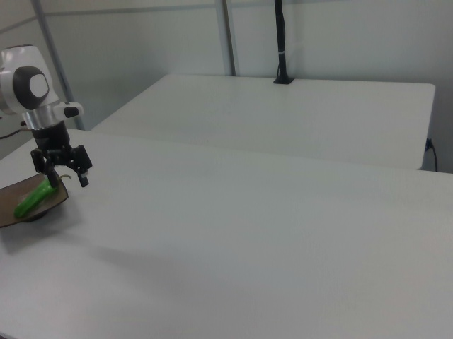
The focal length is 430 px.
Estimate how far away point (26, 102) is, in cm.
87.1
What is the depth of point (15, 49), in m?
0.911
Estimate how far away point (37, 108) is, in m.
0.959
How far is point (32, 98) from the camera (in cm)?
87.7
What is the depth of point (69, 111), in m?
1.003
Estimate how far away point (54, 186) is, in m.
1.096
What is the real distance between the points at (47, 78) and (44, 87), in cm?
5.7
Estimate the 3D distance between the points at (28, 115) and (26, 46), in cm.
14.9
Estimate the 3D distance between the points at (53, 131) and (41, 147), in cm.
5.1
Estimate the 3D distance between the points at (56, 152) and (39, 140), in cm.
5.2
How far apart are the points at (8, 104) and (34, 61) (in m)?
0.127
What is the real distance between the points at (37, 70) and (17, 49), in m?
0.061
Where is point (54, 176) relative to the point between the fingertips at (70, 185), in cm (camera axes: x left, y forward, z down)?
4.4, 1.1, -2.1
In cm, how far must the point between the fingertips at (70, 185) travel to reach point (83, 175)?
6.4
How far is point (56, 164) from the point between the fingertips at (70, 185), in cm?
6.5
